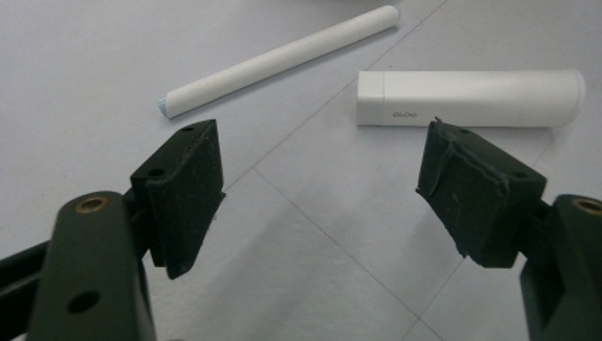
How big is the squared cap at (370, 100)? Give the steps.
Actual size ~ 2.4 cm
Edge pixels: (370, 71), (370, 124)
Apparent size = 124 - 71 = 53 px
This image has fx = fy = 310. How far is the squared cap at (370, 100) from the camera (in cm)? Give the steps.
Distance = focal length * actual size / apparent size = 310 * 2.4 / 53 = 14.0 cm
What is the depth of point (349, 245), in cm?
12.4
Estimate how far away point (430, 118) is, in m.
0.14
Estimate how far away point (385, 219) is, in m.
0.13
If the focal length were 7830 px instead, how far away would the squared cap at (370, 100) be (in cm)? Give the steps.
Distance = focal length * actual size / apparent size = 7830 * 2.4 / 53 = 354.6 cm
